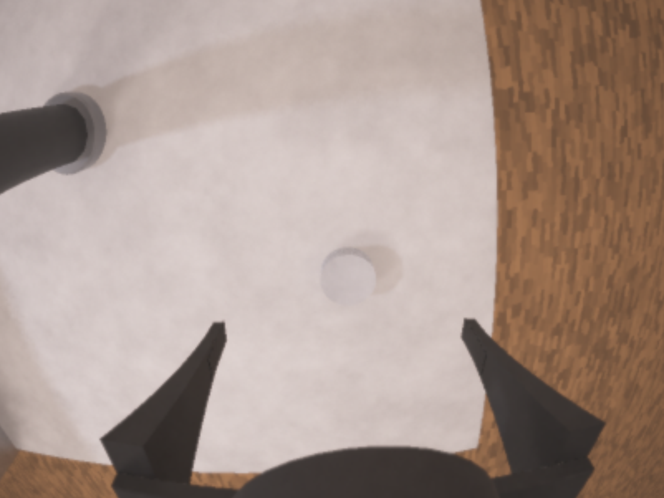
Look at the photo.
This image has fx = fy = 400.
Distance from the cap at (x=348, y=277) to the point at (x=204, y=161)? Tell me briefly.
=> It comes to 18.6cm.
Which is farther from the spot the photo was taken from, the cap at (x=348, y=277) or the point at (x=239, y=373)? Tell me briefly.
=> The point at (x=239, y=373) is further.
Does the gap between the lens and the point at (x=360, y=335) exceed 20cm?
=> yep
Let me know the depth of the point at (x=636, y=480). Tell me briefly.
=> 168.0cm.
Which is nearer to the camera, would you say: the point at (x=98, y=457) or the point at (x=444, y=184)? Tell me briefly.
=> The point at (x=444, y=184) is in front.
